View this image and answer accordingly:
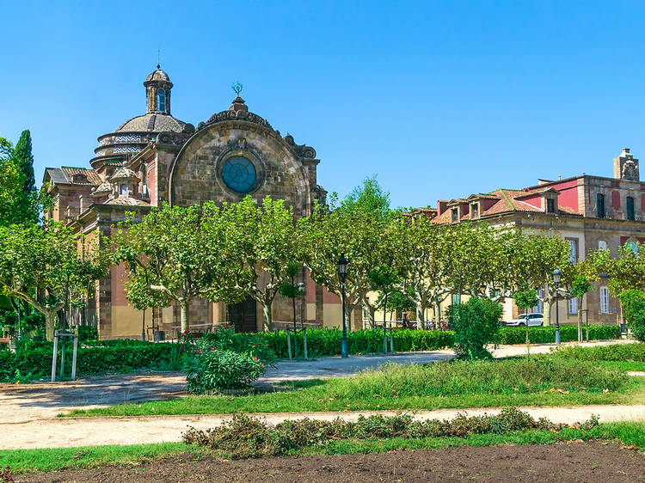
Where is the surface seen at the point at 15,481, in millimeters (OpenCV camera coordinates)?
(-3648, 2860, 8391)

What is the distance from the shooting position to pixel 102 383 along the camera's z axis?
19.5 meters

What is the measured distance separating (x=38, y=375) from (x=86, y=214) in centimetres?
2044

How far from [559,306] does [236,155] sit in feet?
82.7

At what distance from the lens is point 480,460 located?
30.5 feet

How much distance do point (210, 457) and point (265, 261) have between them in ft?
75.7

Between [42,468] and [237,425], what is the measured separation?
271 centimetres

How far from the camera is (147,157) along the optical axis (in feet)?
137

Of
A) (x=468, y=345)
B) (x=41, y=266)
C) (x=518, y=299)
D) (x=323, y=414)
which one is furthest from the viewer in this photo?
(x=518, y=299)

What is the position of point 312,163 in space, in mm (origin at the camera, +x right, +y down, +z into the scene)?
(-622, -4894, 44344)

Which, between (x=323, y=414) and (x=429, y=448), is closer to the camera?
(x=429, y=448)

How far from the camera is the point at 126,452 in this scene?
389 inches

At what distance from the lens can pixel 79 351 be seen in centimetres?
2153

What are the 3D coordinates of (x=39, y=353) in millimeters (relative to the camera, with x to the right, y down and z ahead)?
(-8375, 3317, 20844)

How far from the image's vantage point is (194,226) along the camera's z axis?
33.0 meters

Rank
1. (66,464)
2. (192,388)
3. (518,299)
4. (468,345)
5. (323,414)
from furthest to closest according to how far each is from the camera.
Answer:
(518,299) > (468,345) > (192,388) > (323,414) > (66,464)

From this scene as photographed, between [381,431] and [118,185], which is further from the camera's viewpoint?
[118,185]

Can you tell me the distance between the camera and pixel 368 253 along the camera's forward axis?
113 feet

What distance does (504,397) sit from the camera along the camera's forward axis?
49.8ft

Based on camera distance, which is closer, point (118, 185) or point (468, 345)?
point (468, 345)

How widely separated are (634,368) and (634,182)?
37.6 metres

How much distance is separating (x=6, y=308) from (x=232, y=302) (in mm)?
19132

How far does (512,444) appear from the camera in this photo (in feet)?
33.6
